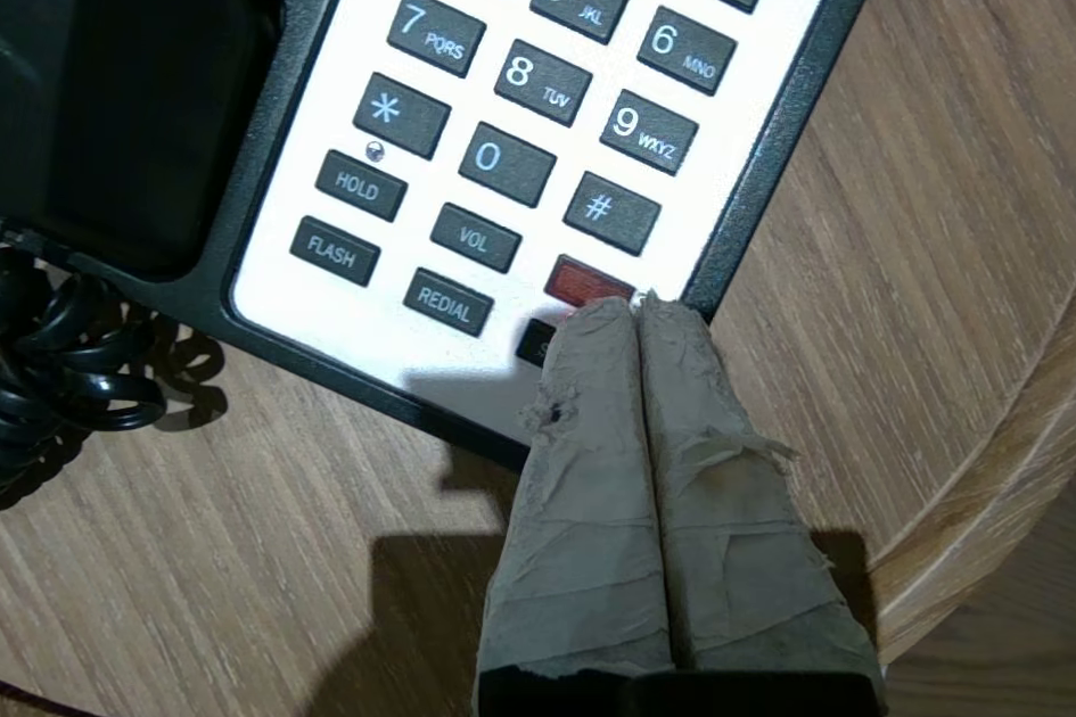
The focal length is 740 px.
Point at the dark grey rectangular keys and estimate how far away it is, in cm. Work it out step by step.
Pixel: (523, 80)
Opposite edges: (504, 65), (581, 100)
Size in pixels = sqrt((581 - 504)**2 + (100 - 65)**2) = 85 px
Real size ~ 1.4 cm
Depth = focal length * real size / size in pixels = 740 * 1.4 / 85 = 12.2 cm
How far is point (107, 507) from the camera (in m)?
0.162
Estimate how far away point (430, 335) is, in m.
0.135
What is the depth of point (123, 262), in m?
0.123
